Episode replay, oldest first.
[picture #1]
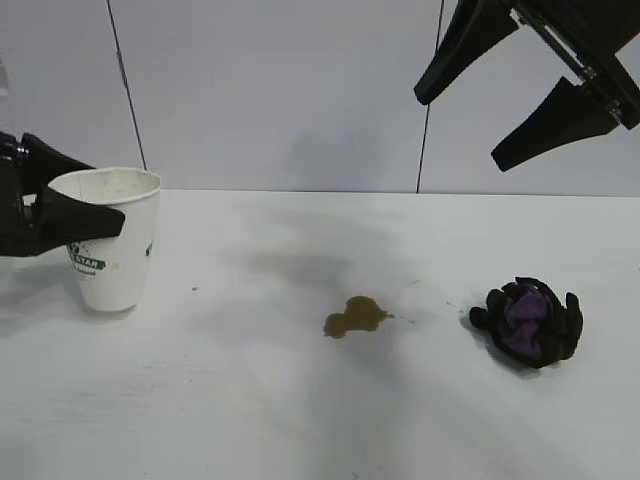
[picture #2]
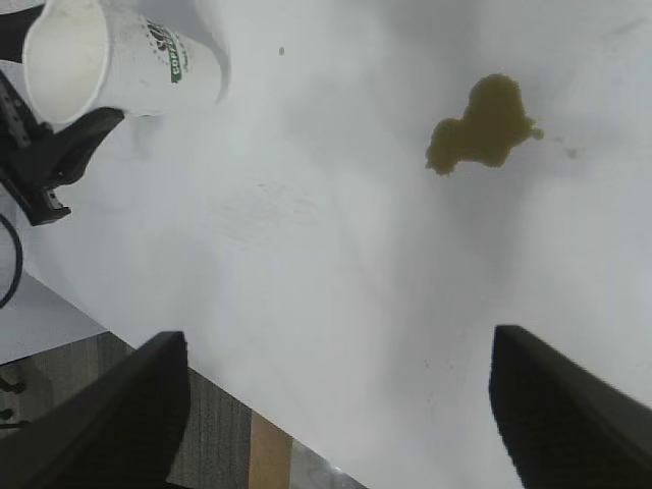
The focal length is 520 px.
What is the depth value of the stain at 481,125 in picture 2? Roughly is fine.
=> 31 centimeters
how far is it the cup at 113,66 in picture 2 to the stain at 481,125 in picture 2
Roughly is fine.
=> 22 centimeters
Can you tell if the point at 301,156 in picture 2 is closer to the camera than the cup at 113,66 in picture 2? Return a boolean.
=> False
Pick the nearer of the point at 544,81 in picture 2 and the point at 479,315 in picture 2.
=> The point at 544,81 in picture 2
